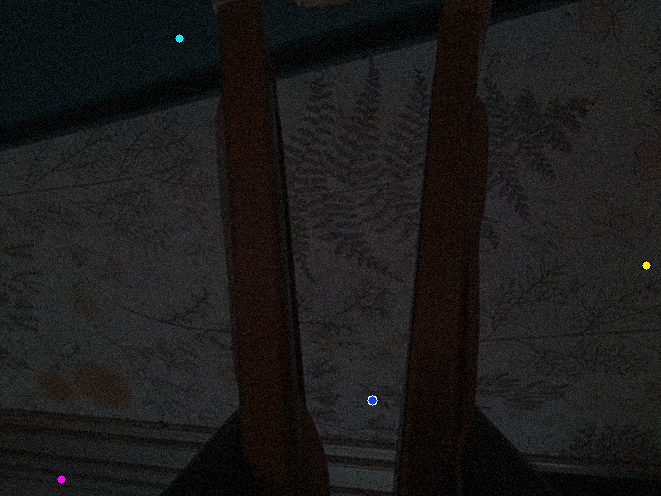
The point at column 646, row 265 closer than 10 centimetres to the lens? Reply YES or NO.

NO

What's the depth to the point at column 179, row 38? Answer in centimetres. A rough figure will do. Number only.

22

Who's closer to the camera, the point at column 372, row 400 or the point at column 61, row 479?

point at column 372, row 400

